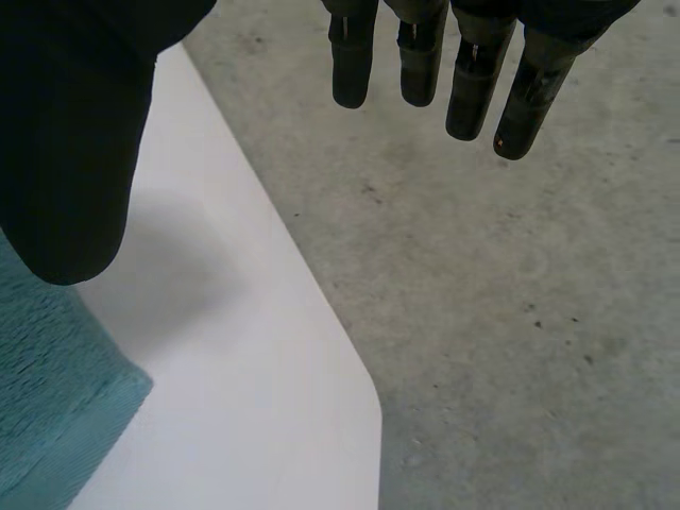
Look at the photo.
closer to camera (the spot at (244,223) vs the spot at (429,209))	spot at (244,223)
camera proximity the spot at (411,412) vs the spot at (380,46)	spot at (380,46)
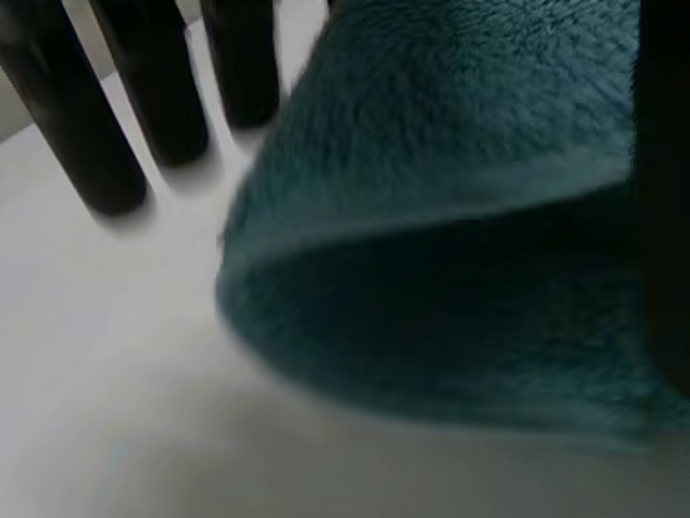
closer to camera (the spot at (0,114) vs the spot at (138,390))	spot at (138,390)
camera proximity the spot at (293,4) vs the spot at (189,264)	spot at (189,264)
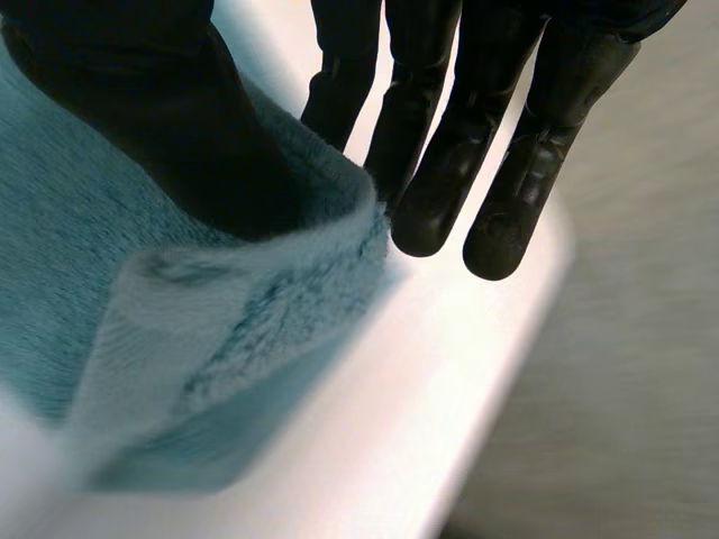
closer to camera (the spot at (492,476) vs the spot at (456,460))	spot at (456,460)
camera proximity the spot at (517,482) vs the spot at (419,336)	spot at (419,336)
